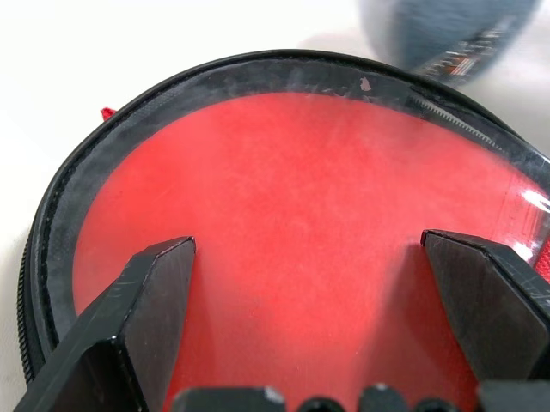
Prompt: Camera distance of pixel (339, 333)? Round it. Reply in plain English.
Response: It's roughly 0.09 meters from the lens.

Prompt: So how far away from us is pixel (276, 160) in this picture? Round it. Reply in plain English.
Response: Approximately 0.13 meters.

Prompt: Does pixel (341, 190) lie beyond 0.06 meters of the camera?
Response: Yes

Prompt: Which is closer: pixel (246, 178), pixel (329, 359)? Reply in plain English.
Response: Pixel (329, 359) is closer to the camera.

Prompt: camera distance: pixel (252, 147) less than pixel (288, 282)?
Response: No

